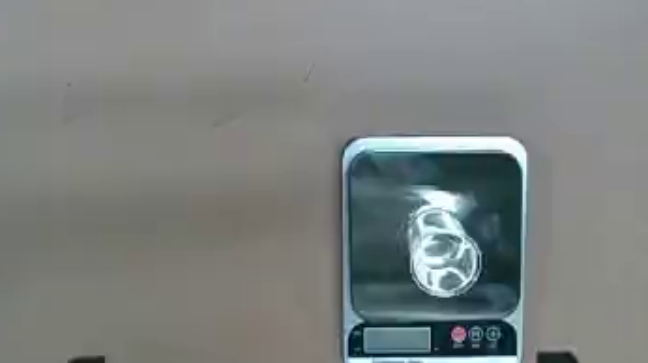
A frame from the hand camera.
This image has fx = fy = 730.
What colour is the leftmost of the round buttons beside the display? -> Red or pinkish red
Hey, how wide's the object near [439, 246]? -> 0.053 metres.
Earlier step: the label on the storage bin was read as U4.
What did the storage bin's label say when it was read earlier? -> The storage bin's label said U4.
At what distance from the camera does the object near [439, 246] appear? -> 0.569 metres.
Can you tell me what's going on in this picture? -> A clear, shiny glass-like container sits on a digital scale, which rests on a plain greyish-beige surface.
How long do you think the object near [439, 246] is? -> 0.075 metres.
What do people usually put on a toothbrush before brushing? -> Toothpaste
